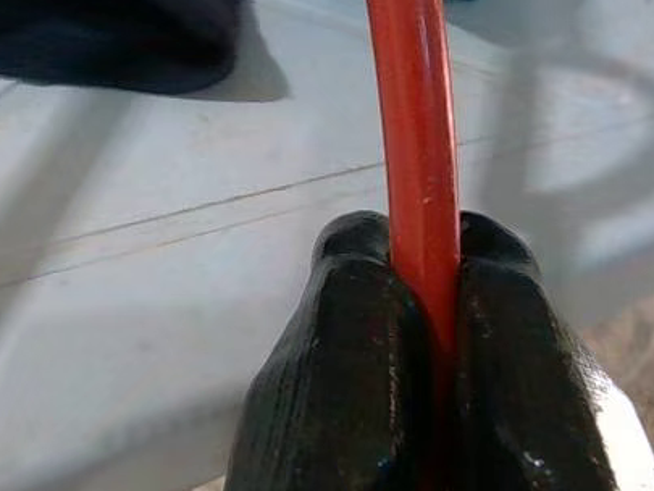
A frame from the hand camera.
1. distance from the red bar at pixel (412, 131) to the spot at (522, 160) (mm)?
124mm.
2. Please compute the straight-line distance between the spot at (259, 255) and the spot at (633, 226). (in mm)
108mm.
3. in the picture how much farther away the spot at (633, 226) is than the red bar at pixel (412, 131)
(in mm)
106mm.
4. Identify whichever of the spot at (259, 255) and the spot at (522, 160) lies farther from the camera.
The spot at (522, 160).
